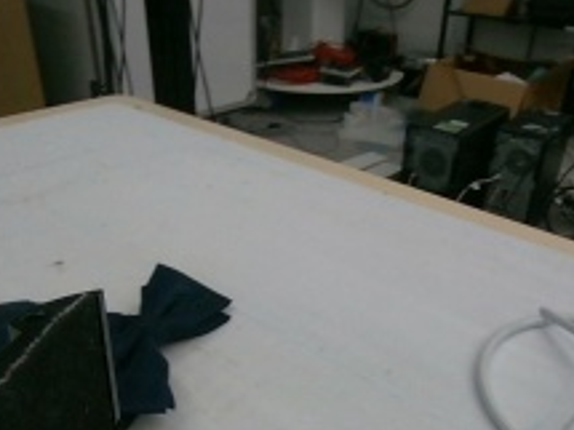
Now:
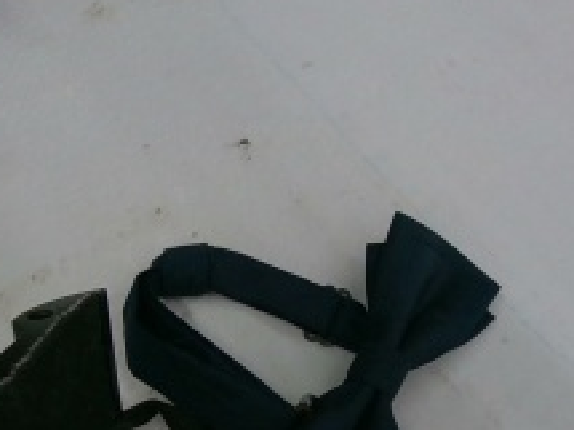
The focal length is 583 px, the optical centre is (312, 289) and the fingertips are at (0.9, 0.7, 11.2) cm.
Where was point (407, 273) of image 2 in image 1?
[163, 290]
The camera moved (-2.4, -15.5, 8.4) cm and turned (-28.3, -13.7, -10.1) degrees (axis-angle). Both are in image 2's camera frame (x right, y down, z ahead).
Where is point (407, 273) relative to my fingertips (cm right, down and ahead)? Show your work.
In image 1: (163, 290)
Lens distortion: small
With the camera's turn undone = (163, 290) rotated by (28.3, 13.7, 10.1) degrees = (327, -36)
Shift in y = -36 − 273 = -309 px
Pixels from centre = -36 − 289 = -325 px
Depth = (focal length × move down − pixels from centre × move ahead) ÷ shift = (583 × (-15.5) − (-325) × 8.4) ÷ (-309) = (-9036.5 − (-2730)) ÷ (-309) = -6306.5 ÷ (-309) = 20.4 cm
Right of the camera = (x − centre x) × depth ÷ focal length = (407 − 312) × 20.4 ÷ 583 = 3.3 cm
Down from the camera = (y − centre y) × depth ÷ focal length = (273 − 289) × 20.4 ÷ 583 = -0.6 cm
From the fingertips = (right, down, depth) − fingertips = (3.3, -0.6, 20.4) − (0.9, 0.7, 11.2) = (2.4, -1.3, 9.2) cm
If I closed now, would that point be between the fingertips? no
